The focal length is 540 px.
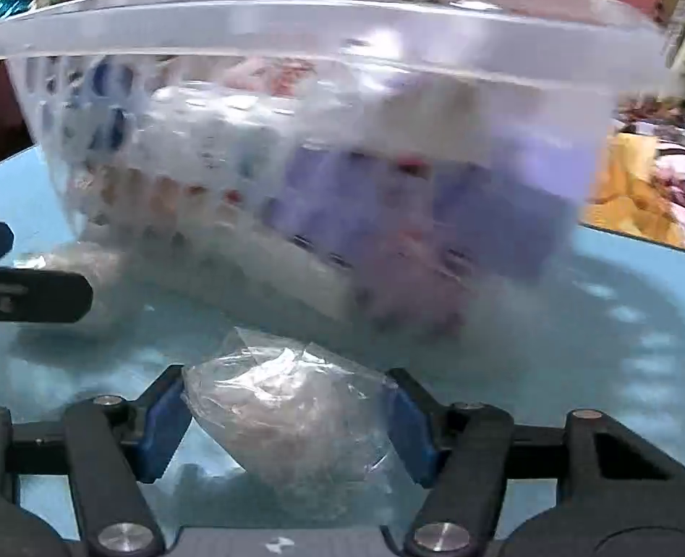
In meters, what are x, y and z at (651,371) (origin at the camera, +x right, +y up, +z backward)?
(0.129, -0.040, -0.196)

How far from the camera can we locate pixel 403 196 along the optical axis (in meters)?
0.142

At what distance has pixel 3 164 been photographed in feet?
1.260

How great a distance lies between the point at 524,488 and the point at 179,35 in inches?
5.83

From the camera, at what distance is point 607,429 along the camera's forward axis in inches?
3.30

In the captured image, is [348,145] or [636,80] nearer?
[636,80]

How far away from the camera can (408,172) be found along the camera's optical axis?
0.137 metres

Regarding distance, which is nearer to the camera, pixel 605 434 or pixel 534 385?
pixel 605 434

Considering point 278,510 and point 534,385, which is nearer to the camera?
point 278,510

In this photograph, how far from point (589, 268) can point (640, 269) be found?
3.2cm

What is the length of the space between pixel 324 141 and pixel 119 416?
8.8 centimetres

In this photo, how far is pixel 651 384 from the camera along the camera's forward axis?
0.626ft

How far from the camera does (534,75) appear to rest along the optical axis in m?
0.108

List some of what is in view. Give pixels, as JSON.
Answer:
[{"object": "basket", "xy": [315, 114]}]

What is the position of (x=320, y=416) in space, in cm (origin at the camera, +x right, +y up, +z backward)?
(-0.5, -3.1, -11.8)

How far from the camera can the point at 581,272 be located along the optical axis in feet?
0.835

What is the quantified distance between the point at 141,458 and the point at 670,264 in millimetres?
280

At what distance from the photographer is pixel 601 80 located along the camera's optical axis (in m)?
0.109
